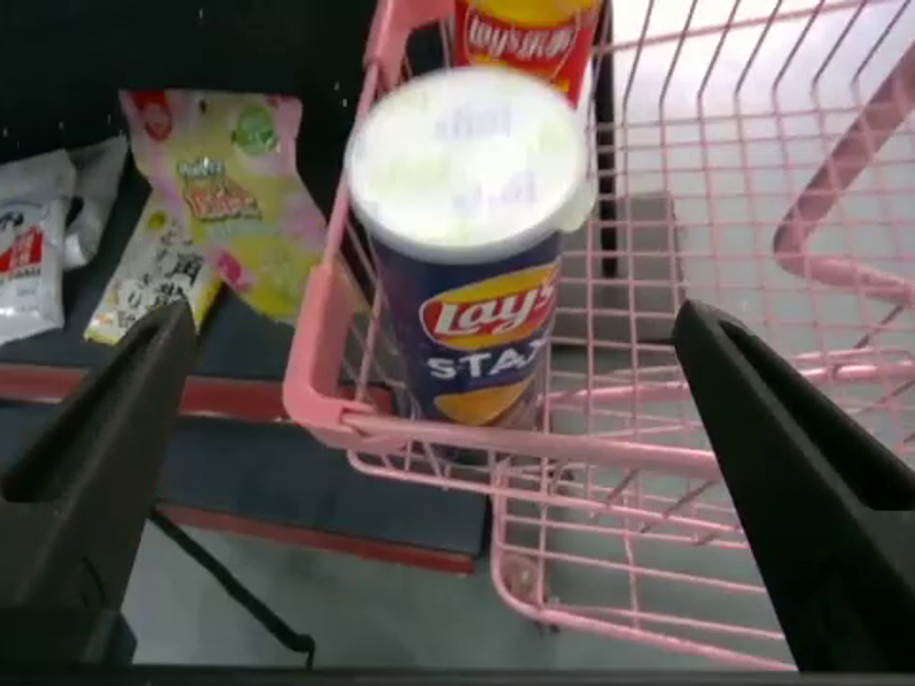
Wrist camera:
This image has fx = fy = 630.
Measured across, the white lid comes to 0.068 meters.
